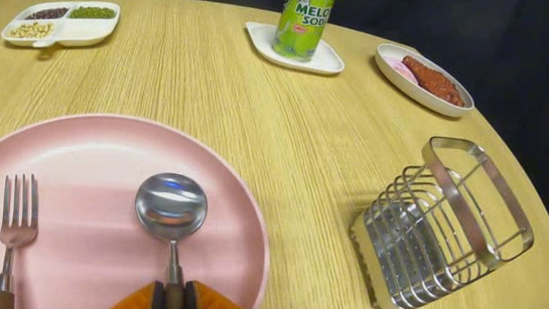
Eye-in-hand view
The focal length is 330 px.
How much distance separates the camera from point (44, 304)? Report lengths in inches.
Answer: 5.0
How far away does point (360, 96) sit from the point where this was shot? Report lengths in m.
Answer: 0.431
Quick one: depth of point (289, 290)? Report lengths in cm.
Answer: 19.8
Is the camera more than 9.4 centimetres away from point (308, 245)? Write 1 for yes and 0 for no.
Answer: 1
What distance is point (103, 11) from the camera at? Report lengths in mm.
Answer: 391
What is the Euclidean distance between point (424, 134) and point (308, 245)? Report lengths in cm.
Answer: 27.4
